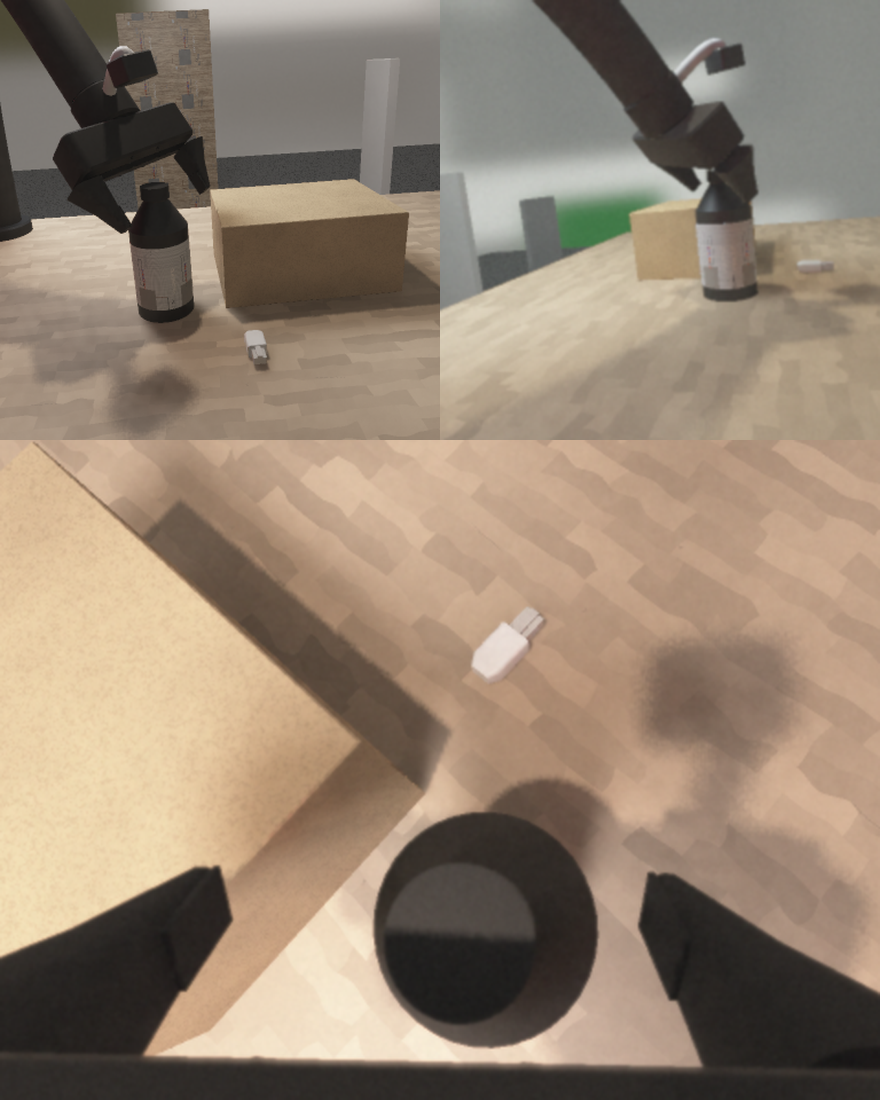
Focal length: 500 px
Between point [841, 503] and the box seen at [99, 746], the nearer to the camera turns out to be the box seen at [99, 746].
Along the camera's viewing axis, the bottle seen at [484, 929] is 9.6 centimeters out.
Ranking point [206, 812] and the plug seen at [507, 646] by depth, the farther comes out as the plug seen at [507, 646].
